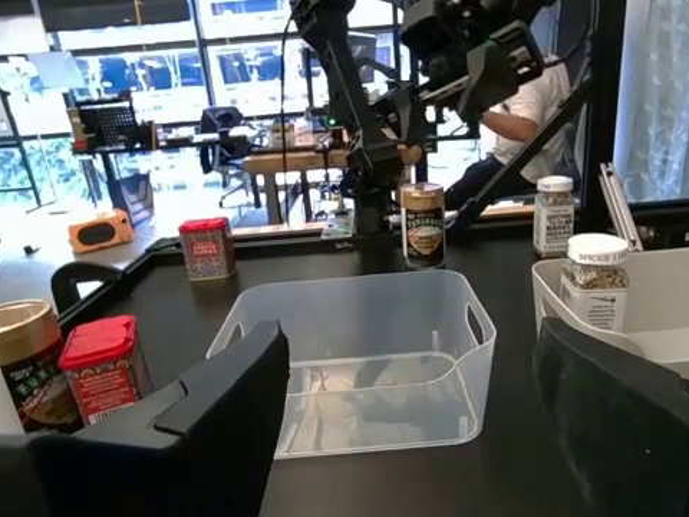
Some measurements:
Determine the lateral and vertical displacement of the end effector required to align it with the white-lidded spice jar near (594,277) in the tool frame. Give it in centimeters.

right: 16.9 centimeters; down: 7.8 centimeters

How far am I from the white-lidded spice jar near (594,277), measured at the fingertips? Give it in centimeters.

30.9 centimeters

